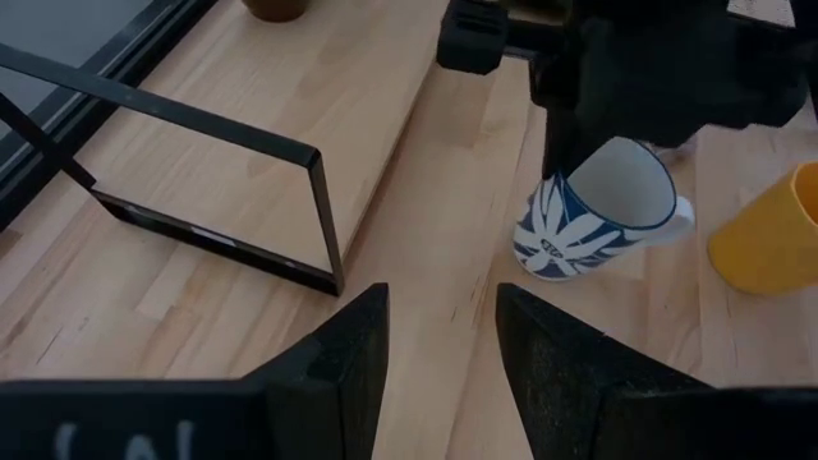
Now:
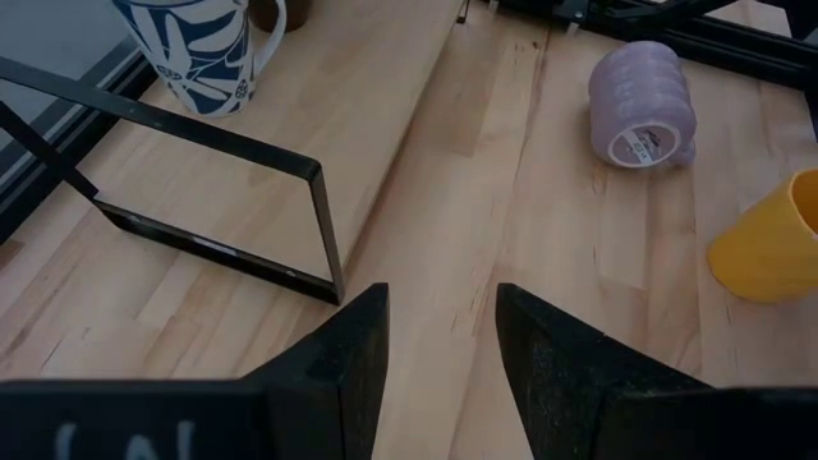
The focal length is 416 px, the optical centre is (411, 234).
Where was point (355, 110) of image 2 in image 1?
[355, 100]
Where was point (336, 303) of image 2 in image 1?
[336, 294]
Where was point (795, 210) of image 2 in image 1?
[798, 202]
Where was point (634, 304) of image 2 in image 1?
[634, 297]
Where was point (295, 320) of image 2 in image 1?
[295, 310]
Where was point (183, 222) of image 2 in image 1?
[182, 213]
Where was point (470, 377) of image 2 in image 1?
[470, 368]
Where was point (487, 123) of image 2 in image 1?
[488, 114]
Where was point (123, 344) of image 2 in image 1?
[122, 334]
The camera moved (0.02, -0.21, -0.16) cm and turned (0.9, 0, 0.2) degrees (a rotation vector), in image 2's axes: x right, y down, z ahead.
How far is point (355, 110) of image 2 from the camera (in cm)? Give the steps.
In image 1: (355, 100)
Lens distortion: small
Corrected for the turn = (355, 100) rotated by (-0.9, 0, -0.2) degrees = (355, 107)
Shift in y = 107 − 110 = -3 px, too small to triangulate
Depth ≈ 37.4 cm
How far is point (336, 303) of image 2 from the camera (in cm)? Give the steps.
In image 1: (336, 294)
Lens distortion: small
Corrected for the turn = (336, 294) rotated by (-0.9, 0, -0.2) degrees = (336, 301)
Shift in y = 301 − 303 = -2 px, too small to triangulate
Depth ≈ 32.9 cm
